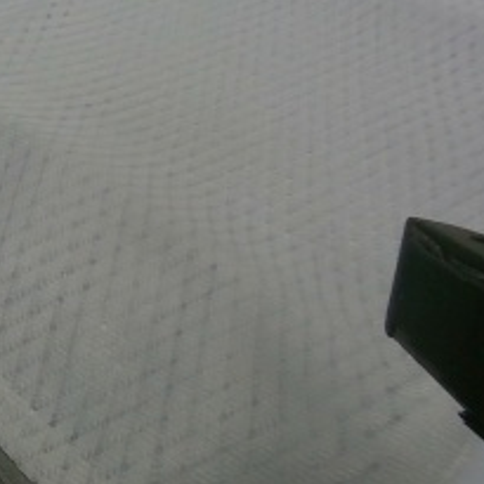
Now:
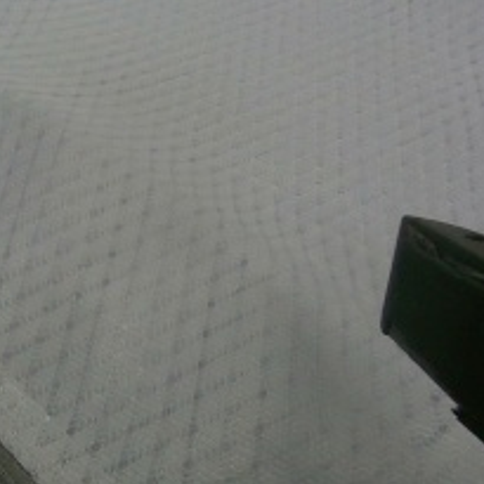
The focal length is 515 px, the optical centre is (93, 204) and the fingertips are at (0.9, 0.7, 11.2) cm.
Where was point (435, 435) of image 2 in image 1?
[388, 422]
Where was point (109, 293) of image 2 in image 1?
[89, 297]
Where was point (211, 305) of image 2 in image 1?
[182, 307]
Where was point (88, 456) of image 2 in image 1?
[68, 445]
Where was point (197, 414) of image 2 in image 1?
[167, 405]
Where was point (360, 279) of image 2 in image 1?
[325, 282]
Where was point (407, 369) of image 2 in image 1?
[366, 363]
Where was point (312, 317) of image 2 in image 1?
[276, 316]
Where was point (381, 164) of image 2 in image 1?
[348, 175]
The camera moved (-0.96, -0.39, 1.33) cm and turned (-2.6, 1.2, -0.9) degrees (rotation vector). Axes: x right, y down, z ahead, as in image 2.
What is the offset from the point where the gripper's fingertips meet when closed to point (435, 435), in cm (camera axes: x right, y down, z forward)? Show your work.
In image 1: (388, 422)
Lens distortion: small
With the camera's turn undone = (388, 422) rotated by (2.6, -1.2, 0.9) degrees = (366, 397)
Shift in x = 366 − 435 = -69 px
Pixels from centre = 366 − 93 = 273 px
Depth = (focal length × move right − pixels from centre × move ahead) / shift = (515 × (-0.96) − 273 × 1.33) / (-69) = (-494.4 − 363.09) / (-69) = -857.49 / (-69) = 12.4 cm
Right of the camera = (x − centre x) × depth / focal length = (435 − 93) × 12.4 / 515 = 8.2 cm
Down from the camera = (y − centre y) × depth / focal length = (435 − 204) × 12.4 / 515 = 5.6 cm
Offset = (right, down, depth) − fingertips = (8.2, 5.6, 12.4) − (0.9, 0.7, 11.2) = (7.3, 4.9, 1.2) cm
Is that point where the fingertips would close? no
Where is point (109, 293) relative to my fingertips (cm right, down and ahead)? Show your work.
In image 1: (89, 297)
Lens distortion: small
With the camera's turn undone = (89, 297) rotated by (2.6, -1.2, 0.9) degrees = (77, 273)
Shift in x = 77 − 109 = -32 px
Pixels from centre = 77 − 93 = -16 px
Depth = (focal length × move right − pixels from centre × move ahead) / shift = (515 × (-0.96) − (-16) × 1.33) / (-32) = (-494.4 − (-21.28)) / (-32) = -473.12 / (-32) = 14.8 cm
Right of the camera = (x − centre x) × depth / focal length = (109 − 93) × 14.8 / 515 = 0.5 cm
Down from the camera = (y − centre y) × depth / focal length = (293 − 204) × 14.8 / 515 = 2.6 cm
Offset = (right, down, depth) − fingertips = (0.5, 2.6, 14.8) − (0.9, 0.7, 11.2) = (-0.4, 1.9, 3.6) cm
Is that point where the fingertips would close? no
